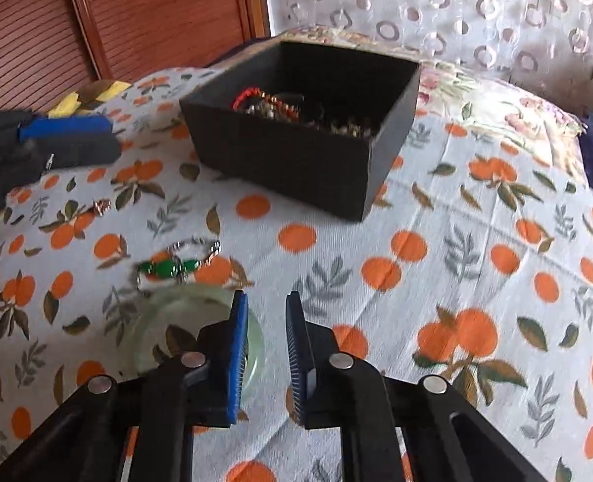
**Question:** The spot at column 326, row 17 — depth? No need to be exact. Spell it out.
**Answer:** one hundred sixty-eight centimetres

**Question:** What's the depth to the spot at column 65, row 81? No need to be exact. Spell it out.
**Answer:** fifty-nine centimetres

**Question:** When you look at this photo, can you tell me which of the two, the spot at column 68, row 332 or the spot at column 415, row 59, is positioned farther away from the camera that took it?
**Answer:** the spot at column 415, row 59

**Question:** What's the depth to the spot at column 335, row 329? No need to be exact. Spell it out.
**Answer:** fourteen centimetres

**Question:** Depth reading at the spot at column 369, row 115? No need to be exact. Spell it out.
**Answer:** twenty-three centimetres

**Question:** What's the range from the camera to the spot at column 386, row 144? No need to be exact. Spell it out.
**Answer:** fifteen centimetres

